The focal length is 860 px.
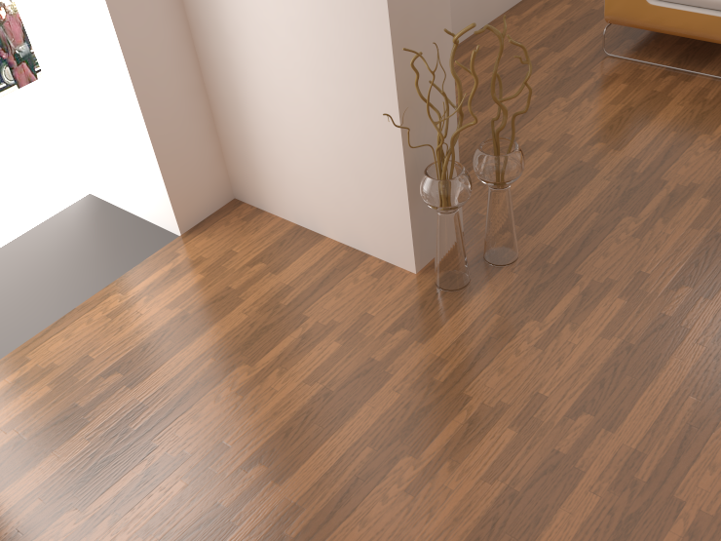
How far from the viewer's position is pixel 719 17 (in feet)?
14.5

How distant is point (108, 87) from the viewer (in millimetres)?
3748

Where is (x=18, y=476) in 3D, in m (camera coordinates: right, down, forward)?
(-1.20, 0.72, 3.06)

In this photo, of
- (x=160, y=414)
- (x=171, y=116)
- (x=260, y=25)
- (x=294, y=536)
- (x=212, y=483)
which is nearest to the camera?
(x=294, y=536)

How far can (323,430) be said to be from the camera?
3.04 meters

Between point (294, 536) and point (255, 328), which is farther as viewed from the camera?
point (255, 328)

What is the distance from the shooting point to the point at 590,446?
283 cm

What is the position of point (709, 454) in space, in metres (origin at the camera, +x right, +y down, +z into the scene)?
(1.13, 0.60, 2.75)

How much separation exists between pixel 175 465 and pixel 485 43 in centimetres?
338

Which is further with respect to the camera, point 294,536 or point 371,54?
point 371,54

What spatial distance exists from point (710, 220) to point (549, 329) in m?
0.99

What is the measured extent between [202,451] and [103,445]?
1.23ft

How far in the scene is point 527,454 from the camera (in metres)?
2.84

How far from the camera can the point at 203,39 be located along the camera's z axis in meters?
3.72

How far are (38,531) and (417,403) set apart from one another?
1337mm

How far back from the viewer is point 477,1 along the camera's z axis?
17.5 feet

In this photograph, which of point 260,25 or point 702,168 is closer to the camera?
point 260,25

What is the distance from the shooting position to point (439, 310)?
3.45 meters

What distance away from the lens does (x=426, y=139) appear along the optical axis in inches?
133

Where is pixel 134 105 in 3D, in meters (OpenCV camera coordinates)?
(-0.95, -0.69, 3.69)

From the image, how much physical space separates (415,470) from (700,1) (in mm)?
3080

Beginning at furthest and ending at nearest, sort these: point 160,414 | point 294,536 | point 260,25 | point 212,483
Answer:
point 260,25 → point 160,414 → point 212,483 → point 294,536

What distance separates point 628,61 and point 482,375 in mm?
2578
